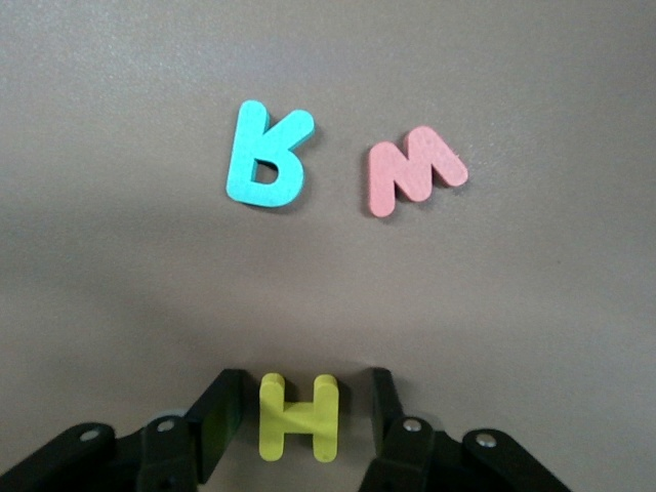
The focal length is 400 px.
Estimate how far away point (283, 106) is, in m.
0.140
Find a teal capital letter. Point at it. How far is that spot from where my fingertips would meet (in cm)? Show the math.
Where the fingertips would meet: pixel (306, 400), depth ~ 16.4 cm
Teal capital letter: pixel (258, 142), depth ~ 13.4 cm
Forward = object depth - fingertip depth = 13.4 - 16.4 = -3.0 cm
Right of the fingertips ~ -1.4 cm
Down from the fingertips ~ -9.8 cm
Total distance = sqrt(forward**2 + right**2 + down**2) = sqrt((-3.0)**2 + (-1.4)**2 + (-9.8)**2) = 10.3 cm
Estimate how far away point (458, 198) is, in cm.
14.5
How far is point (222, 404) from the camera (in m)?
0.133
